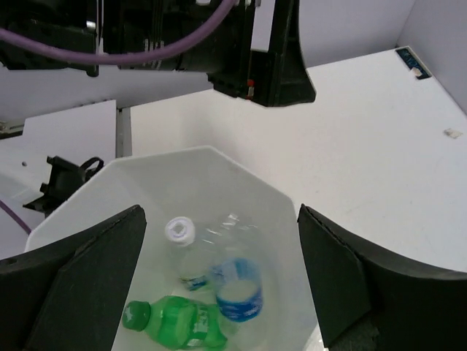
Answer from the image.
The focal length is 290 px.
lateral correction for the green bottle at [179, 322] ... left
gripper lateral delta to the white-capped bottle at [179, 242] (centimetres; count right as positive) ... -5.1
